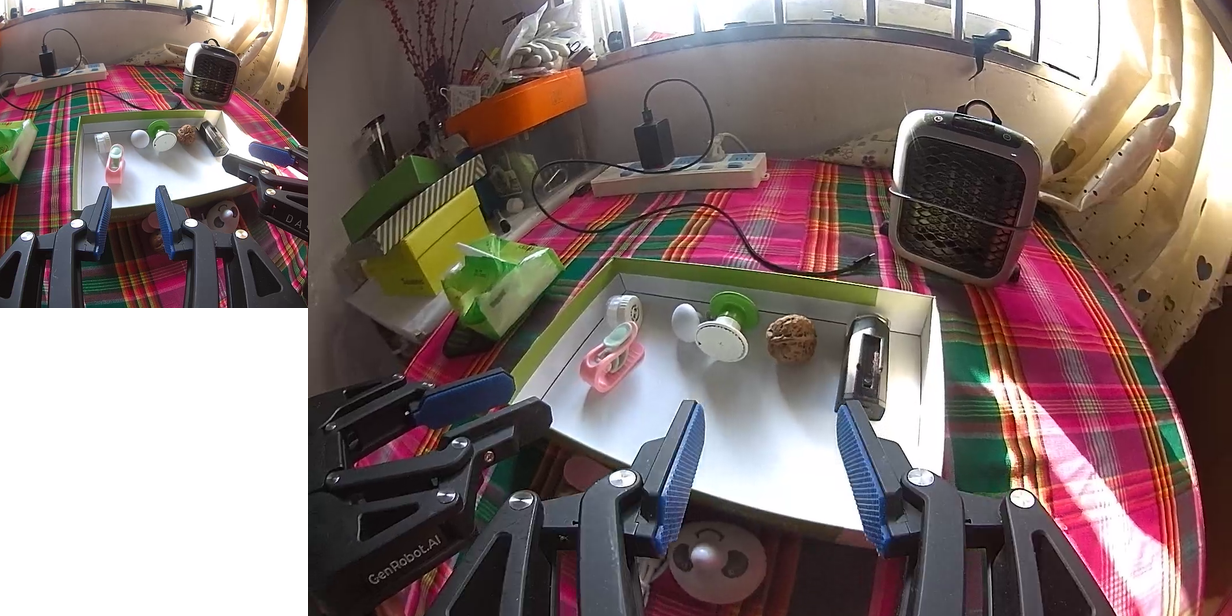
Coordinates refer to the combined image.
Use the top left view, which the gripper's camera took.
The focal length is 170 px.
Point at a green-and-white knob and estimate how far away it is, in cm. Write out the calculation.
Position in the image: (160, 136)
Opposite edges: (152, 122), (169, 149)
Span in pixels = √((169 - 152)² + (149 - 122)²) = 32 px
Actual span ≈ 4.4 cm
Distance = focal length × actual span / span in pixels = 170 × 4.4 / 32 = 23.4 cm
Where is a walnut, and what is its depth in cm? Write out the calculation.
Position in the image: (185, 132)
Opposite edges: (185, 145), (187, 124)
Span in pixels = √((187 - 185)² + (145 - 124)²) = 21 px
Actual span ≈ 3.0 cm
Distance = focal length × actual span / span in pixels = 170 × 3.0 / 21 = 24.3 cm
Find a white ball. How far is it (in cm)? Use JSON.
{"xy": [139, 139], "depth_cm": 22.8}
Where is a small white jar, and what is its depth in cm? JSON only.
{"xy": [102, 141], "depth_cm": 21.1}
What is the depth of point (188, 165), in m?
0.222
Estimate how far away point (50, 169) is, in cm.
20.6
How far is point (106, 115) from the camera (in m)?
0.239
